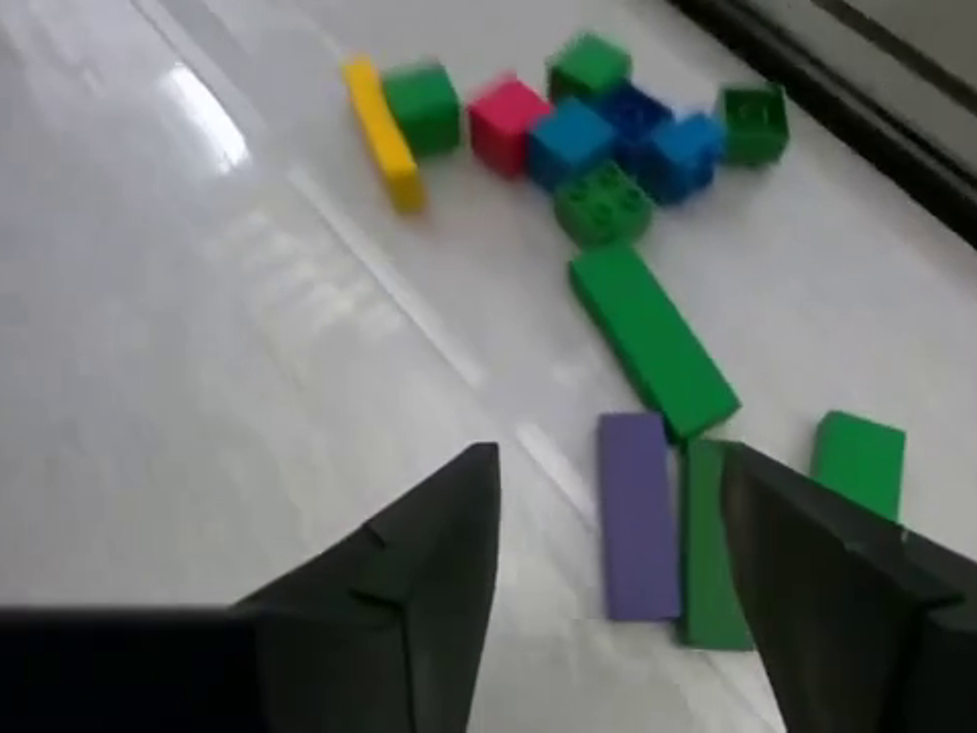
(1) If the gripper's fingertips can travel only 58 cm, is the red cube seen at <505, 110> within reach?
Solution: yes
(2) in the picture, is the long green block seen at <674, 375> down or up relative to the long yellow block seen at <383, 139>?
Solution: down
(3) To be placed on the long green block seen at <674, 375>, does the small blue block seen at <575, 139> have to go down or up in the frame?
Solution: down
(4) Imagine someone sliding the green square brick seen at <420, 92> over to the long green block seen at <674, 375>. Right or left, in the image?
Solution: right
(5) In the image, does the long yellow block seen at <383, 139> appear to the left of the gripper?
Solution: yes
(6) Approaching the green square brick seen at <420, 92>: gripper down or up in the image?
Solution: up
